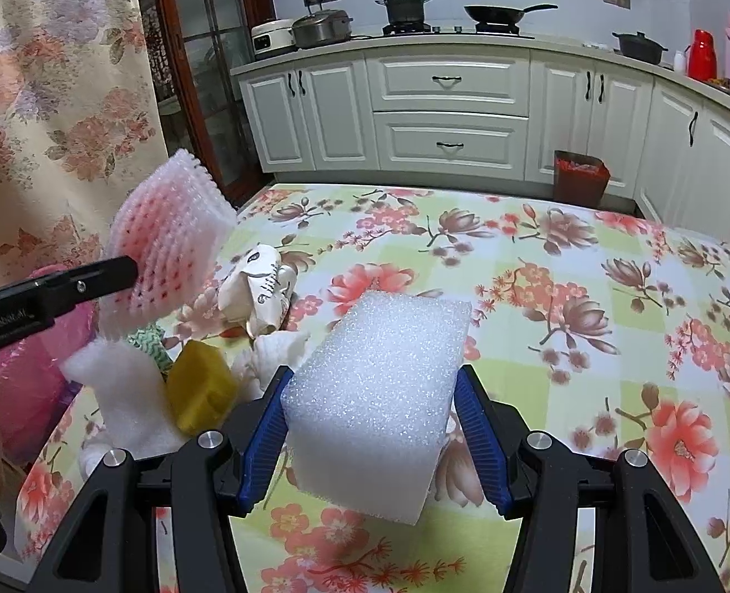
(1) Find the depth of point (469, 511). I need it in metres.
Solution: 0.16 metres.
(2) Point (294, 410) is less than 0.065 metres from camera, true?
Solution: No.
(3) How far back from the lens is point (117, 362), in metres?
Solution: 0.18 metres.
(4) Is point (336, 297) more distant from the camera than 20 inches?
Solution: No.
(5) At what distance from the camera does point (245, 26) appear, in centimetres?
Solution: 159 centimetres.
